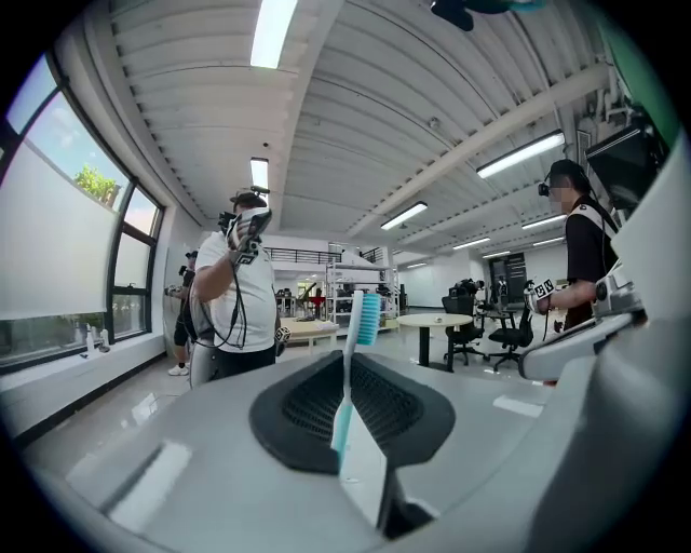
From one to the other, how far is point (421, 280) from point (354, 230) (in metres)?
3.004

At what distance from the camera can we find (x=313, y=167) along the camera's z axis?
2091mm

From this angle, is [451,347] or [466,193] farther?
[466,193]

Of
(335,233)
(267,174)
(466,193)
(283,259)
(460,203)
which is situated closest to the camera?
(267,174)

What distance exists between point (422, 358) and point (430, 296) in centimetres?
379.9

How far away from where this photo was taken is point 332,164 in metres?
2.046

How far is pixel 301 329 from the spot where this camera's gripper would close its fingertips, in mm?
1541

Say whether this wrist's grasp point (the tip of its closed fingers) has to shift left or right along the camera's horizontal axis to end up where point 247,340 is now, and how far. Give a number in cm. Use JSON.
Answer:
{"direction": "left", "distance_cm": 45.1}

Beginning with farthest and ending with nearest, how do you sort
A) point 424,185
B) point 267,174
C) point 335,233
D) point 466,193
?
point 335,233, point 466,193, point 424,185, point 267,174

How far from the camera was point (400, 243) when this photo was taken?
16.209 ft

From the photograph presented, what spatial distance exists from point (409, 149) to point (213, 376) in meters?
2.865

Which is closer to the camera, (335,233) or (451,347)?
(451,347)

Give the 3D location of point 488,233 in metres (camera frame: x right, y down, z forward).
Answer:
(4.627, -1.266, 4.126)

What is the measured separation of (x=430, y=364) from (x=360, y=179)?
121.31 inches

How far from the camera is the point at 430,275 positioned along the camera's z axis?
5194 millimetres

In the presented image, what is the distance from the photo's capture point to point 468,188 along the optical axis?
2.328 m

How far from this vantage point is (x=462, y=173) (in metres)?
1.988

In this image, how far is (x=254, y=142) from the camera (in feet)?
4.908

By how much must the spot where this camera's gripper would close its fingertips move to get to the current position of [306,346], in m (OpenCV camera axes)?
(-0.809, 1.490, 3.112)

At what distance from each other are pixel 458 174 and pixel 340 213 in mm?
2419

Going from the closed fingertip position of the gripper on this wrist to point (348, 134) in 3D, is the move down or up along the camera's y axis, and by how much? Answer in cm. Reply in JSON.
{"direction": "up", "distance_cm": 165.7}

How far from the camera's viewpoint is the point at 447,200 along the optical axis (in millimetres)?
2809

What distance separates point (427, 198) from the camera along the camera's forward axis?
9.231 ft

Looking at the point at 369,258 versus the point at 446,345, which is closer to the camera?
the point at 446,345

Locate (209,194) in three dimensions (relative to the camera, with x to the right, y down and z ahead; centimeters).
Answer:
(-249.7, -146.3, 235.0)

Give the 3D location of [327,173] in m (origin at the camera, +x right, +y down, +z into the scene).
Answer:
(-0.246, -1.513, 2.228)

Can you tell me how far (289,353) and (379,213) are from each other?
10.737 ft
